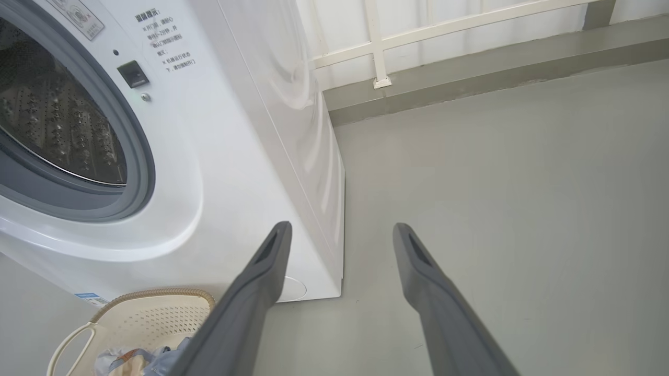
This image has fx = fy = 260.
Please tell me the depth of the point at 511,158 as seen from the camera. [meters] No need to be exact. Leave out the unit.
0.62
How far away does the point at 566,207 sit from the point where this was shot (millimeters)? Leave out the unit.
488
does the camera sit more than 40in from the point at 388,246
no
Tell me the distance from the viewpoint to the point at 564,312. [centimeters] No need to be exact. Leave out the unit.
36
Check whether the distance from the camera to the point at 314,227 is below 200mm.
no
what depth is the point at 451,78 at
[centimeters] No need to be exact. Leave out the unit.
88
